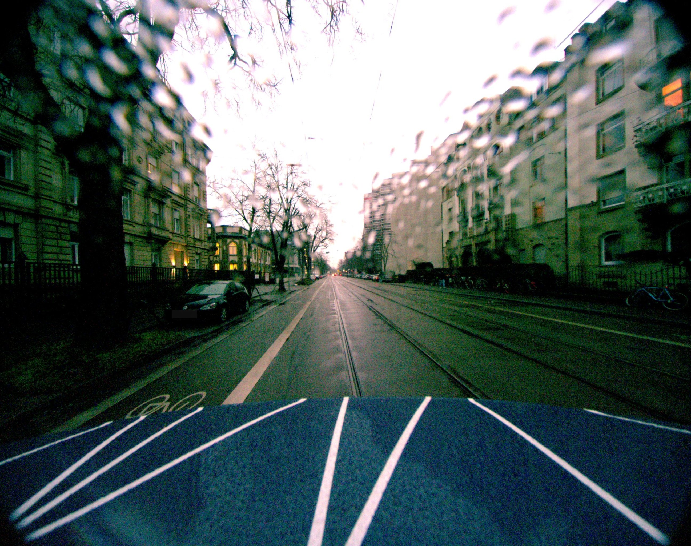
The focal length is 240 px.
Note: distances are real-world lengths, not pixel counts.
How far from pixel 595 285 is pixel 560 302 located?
786cm

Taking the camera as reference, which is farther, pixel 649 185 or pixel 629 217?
pixel 629 217

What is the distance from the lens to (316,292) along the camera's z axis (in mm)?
22604

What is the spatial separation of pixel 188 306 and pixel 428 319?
7.92m

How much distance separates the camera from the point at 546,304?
11.2m

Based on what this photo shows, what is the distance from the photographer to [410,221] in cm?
5752

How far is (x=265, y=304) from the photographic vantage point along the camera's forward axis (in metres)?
13.7

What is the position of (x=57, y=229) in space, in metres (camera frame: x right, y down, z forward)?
(-15.38, -2.48, 12.88)

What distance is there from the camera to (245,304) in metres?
10.9

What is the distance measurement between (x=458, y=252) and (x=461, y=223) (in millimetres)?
4733

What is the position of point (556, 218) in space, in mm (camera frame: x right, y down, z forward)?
(16100, -4382, 18633)

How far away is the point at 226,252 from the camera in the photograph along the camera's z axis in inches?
1528

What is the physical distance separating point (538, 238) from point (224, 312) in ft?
78.7

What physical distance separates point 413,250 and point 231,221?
141 feet

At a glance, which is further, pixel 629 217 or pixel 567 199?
pixel 567 199

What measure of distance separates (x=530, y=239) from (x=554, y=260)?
301cm

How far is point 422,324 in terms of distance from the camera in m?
7.70

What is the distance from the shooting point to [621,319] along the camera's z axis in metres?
7.78

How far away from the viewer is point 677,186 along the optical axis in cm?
1112

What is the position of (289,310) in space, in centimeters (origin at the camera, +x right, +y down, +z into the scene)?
(-277, 168, 1182)

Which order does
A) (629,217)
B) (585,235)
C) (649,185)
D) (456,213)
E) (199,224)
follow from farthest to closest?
1. (456,213)
2. (199,224)
3. (585,235)
4. (629,217)
5. (649,185)

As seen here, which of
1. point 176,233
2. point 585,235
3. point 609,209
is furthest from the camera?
point 176,233

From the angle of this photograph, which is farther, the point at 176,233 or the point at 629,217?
the point at 176,233
